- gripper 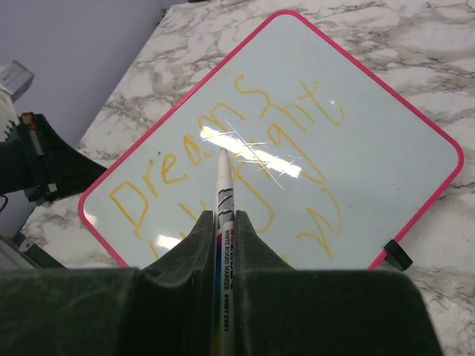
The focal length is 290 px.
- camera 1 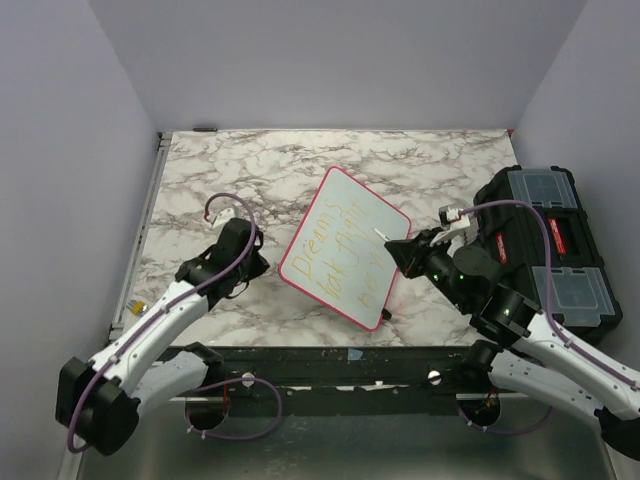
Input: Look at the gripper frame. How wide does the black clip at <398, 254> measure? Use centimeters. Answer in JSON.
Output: {"estimate_cm": 3.1}
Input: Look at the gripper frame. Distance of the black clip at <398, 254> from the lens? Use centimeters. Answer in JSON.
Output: {"estimate_cm": 29.4}
